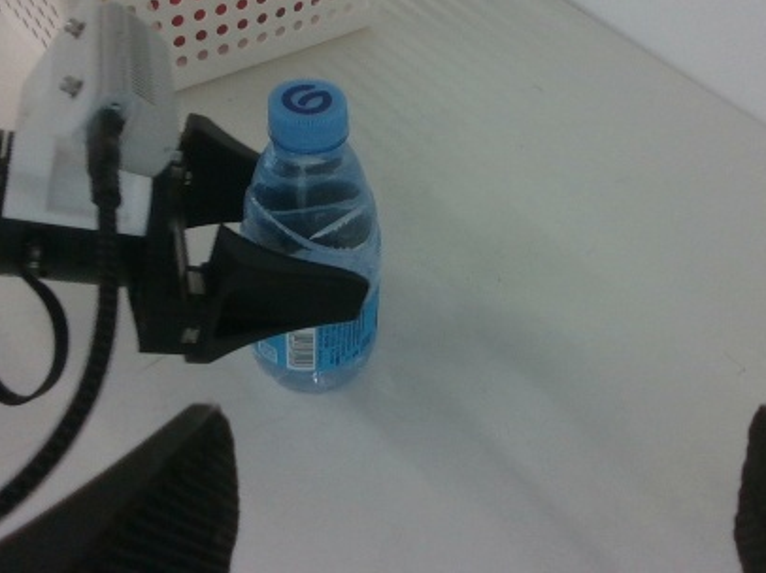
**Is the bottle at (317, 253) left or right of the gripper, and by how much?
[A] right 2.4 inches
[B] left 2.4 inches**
B

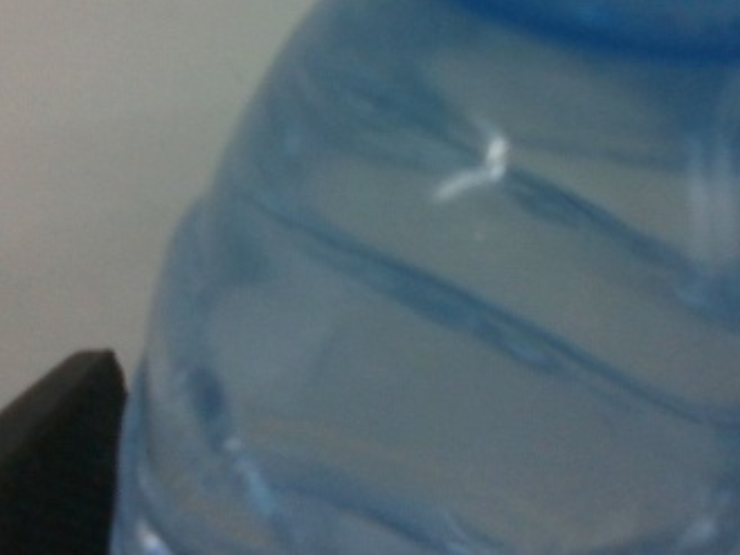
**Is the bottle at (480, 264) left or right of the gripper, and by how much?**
right 0.5 inches

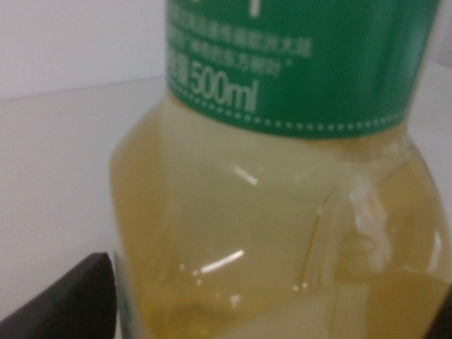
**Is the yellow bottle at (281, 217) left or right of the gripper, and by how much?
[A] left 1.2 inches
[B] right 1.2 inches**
B

